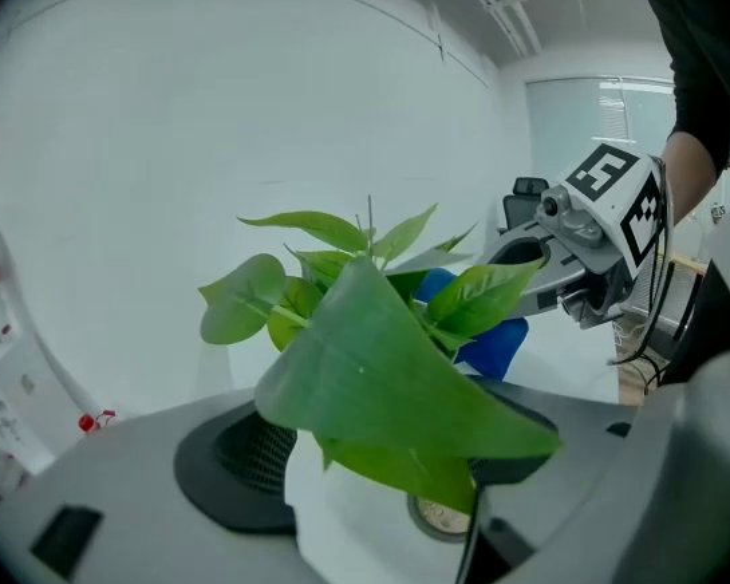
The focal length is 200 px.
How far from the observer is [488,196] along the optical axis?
5.323ft

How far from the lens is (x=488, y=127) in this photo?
1.402 m

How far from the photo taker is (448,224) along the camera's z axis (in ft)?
4.513

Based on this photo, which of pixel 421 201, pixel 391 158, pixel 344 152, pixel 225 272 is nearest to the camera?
pixel 225 272

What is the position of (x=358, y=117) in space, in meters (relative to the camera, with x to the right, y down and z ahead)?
(-0.034, -0.813, 0.758)

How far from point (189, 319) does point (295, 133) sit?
0.824 m

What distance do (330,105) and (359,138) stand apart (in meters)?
0.202

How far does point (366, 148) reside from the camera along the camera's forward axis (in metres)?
0.838

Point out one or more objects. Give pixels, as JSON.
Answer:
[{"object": "pot", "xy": [351, 533]}, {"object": "big leaf", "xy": [379, 373]}]

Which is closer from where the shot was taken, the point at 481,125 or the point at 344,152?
the point at 344,152

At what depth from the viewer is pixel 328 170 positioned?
0.779 metres

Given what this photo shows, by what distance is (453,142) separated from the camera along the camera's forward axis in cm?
117.5

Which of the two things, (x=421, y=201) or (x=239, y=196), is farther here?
(x=421, y=201)

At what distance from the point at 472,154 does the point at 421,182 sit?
761 millimetres

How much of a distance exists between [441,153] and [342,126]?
2.487 feet

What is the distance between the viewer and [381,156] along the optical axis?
2.942ft

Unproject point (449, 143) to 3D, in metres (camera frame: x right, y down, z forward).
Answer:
(0.591, -1.040, 1.158)

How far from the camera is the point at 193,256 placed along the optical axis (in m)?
0.583
